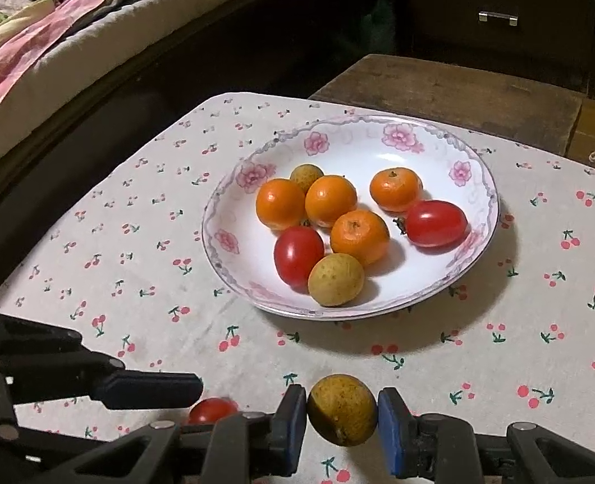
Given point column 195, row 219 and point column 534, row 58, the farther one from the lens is point column 534, row 58.
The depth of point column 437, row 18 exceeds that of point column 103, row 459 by 84.2 cm.
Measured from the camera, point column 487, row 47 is 89.1 cm away.
